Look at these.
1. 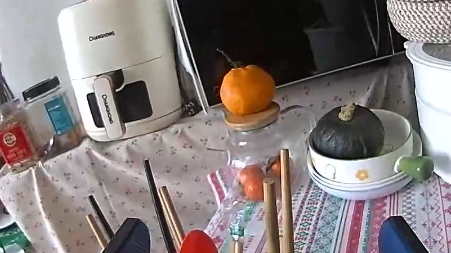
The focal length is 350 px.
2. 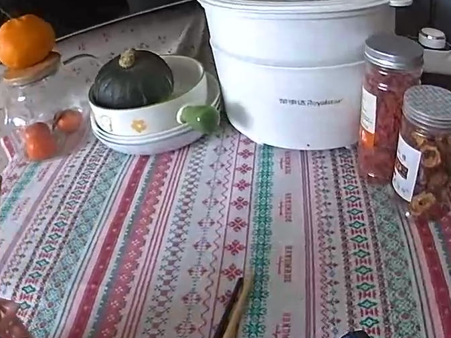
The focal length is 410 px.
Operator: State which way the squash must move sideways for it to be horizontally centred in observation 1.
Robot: left
